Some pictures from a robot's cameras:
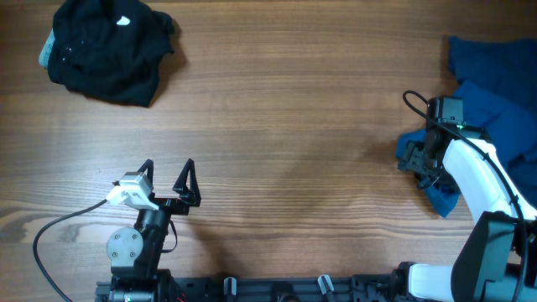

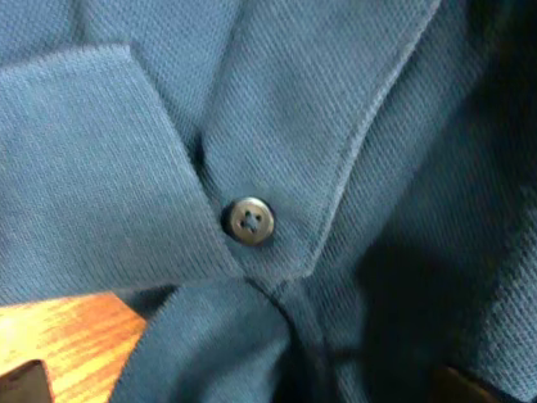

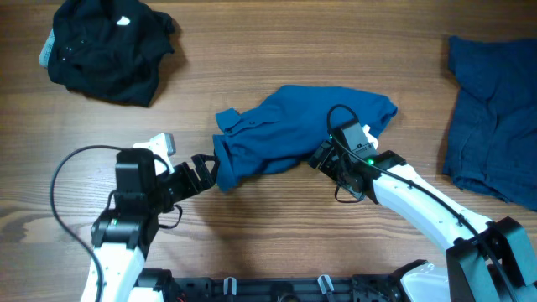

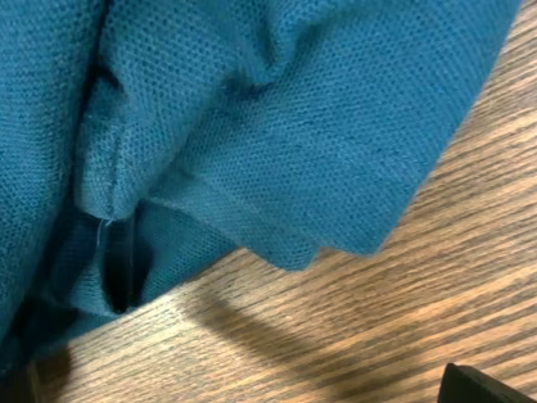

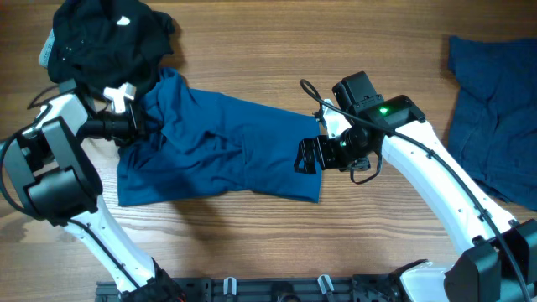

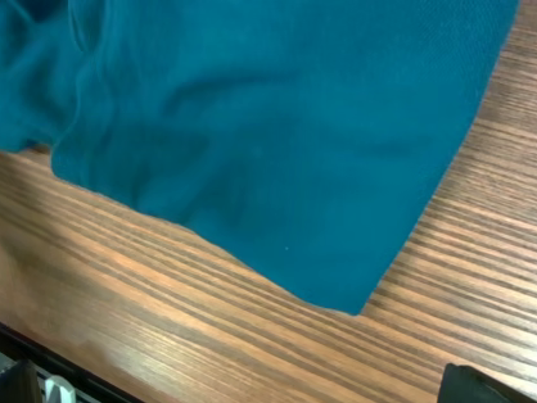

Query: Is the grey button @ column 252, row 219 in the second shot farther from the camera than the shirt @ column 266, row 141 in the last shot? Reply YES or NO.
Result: NO.
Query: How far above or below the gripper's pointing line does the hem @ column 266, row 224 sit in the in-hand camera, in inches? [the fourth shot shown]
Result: 1.4 inches up.
